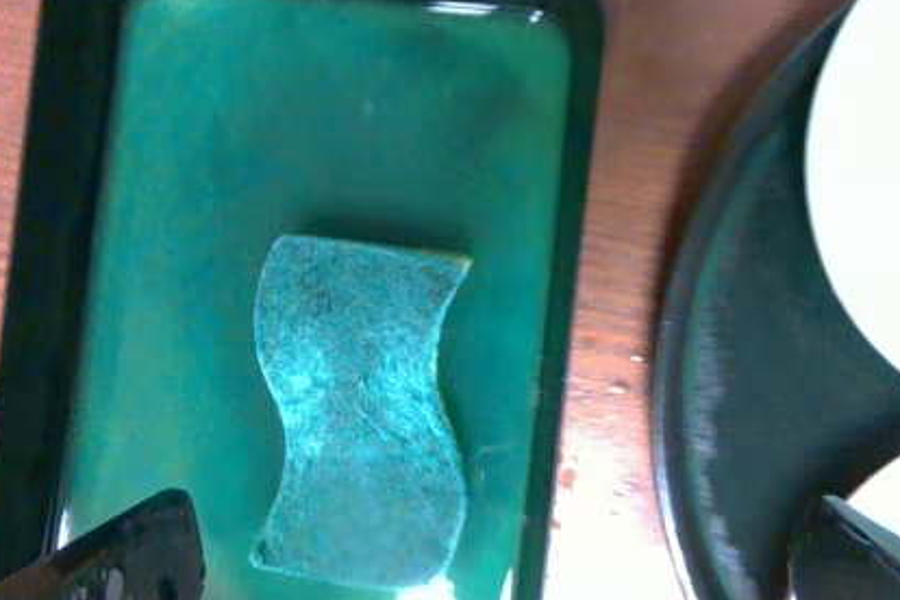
[request] Which way should a virtual pan shift the view, left or right, so that the green tray at column 301, row 83 drifts toward the centre? Return JSON.
[reply] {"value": "left"}
[request] Would nudging the grey speckled sponge a little to the left in the camera's view make the gap between the grey speckled sponge and the gripper smaller or larger? Return JSON.
[reply] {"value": "larger"}
